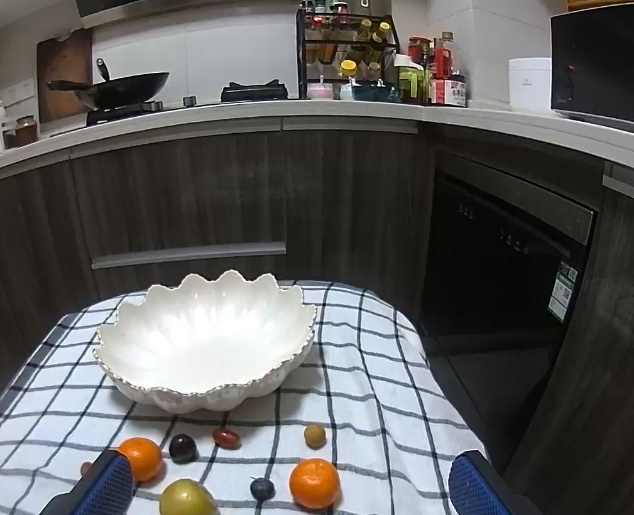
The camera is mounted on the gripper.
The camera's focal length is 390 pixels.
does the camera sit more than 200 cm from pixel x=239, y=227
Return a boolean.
False
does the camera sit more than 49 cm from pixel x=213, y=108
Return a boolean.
True
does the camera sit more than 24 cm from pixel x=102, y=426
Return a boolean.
True
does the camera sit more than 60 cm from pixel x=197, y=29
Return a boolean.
True
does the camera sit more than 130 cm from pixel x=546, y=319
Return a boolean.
False
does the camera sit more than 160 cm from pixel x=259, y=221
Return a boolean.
False
